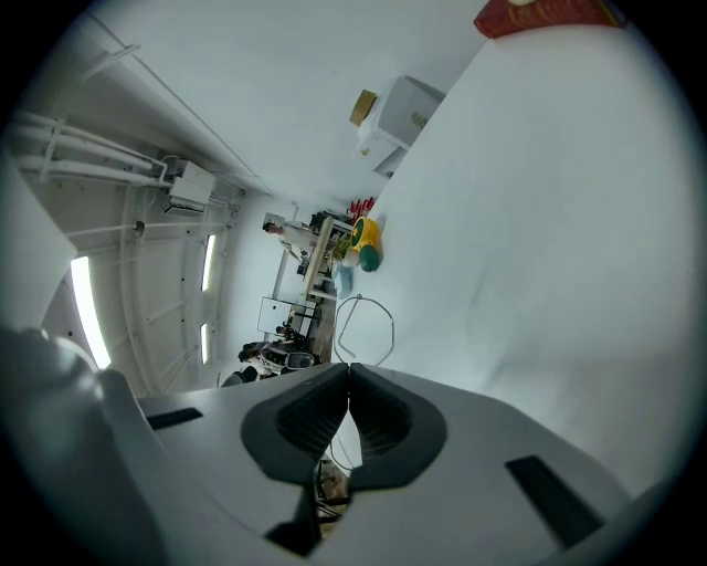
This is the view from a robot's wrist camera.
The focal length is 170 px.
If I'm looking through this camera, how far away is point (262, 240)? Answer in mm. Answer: 4410 mm
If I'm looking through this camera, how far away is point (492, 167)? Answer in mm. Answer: 127 mm
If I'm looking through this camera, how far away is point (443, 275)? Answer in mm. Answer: 171 mm
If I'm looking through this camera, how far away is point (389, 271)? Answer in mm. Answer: 281 mm
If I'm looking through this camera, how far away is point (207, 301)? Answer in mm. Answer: 3927 mm
